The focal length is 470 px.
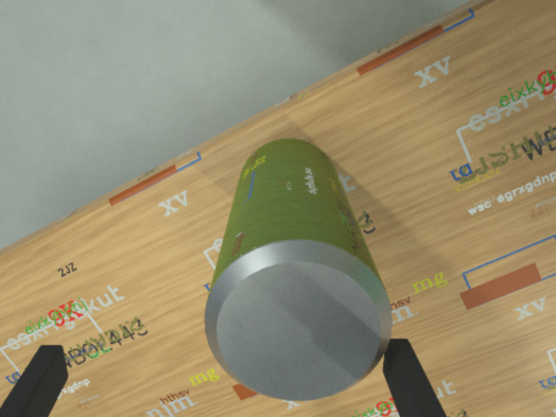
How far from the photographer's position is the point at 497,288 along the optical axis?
0.278m

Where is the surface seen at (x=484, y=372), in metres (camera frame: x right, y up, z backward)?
(0.127, -0.101, -0.299)

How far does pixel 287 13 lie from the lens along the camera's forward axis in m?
0.782

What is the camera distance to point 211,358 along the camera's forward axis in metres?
0.296

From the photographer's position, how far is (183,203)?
10.18 inches

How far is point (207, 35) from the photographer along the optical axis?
2.603 ft

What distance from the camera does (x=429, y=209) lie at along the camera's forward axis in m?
0.260

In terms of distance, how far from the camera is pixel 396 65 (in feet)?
0.763

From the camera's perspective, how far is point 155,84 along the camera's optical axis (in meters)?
0.823

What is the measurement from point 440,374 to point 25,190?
2.807 feet

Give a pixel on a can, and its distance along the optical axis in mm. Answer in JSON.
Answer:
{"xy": [295, 281], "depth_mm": 124}

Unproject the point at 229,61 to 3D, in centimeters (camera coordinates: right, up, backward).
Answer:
(-8.6, 26.1, -80.9)
